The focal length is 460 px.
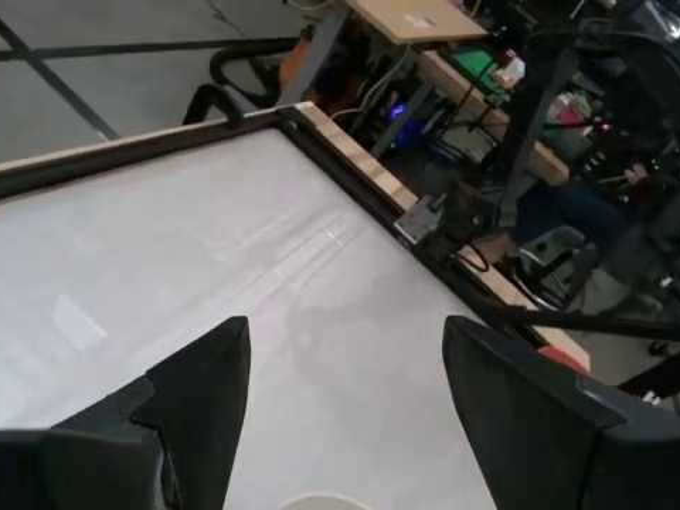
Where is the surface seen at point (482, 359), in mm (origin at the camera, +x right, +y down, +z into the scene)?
(27, 20, 89)

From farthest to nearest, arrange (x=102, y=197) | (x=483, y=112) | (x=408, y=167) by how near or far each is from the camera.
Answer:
1. (x=408, y=167)
2. (x=483, y=112)
3. (x=102, y=197)

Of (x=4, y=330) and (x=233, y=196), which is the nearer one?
(x=4, y=330)

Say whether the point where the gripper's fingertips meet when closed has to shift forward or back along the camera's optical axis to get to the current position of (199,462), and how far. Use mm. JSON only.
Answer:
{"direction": "back", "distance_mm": 39}

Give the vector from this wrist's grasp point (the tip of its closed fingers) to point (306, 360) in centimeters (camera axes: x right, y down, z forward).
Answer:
(-4.1, 10.1, 41.7)

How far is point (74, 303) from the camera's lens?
0.406 metres

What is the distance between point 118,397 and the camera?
0.065m

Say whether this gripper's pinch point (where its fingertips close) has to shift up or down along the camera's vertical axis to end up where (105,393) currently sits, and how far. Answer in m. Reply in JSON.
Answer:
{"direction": "down", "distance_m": 0.097}

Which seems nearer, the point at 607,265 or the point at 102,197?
the point at 102,197

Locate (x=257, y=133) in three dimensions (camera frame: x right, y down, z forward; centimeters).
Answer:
(-14.6, -21.2, 79.6)

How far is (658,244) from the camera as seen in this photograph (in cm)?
57.3

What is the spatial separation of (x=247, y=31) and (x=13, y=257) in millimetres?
3065

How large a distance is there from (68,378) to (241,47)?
9.585ft

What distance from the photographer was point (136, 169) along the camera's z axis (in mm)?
566

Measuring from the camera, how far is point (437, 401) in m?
0.609

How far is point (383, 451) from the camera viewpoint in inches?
19.90

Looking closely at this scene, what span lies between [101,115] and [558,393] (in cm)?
203.0

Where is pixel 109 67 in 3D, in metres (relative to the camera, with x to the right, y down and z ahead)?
(-1.042, -0.849, 1.995)

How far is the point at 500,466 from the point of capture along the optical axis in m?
0.084

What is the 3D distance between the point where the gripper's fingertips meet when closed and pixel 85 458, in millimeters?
74

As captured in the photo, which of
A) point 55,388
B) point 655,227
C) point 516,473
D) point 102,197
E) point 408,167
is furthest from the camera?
point 408,167

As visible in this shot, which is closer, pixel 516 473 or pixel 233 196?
pixel 516 473

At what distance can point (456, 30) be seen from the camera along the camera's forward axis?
8.239 feet

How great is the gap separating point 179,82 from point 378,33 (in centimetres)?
105.1

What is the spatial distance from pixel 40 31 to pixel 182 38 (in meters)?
0.822

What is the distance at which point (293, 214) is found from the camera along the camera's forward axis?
701mm

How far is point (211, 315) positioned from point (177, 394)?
1.450 ft
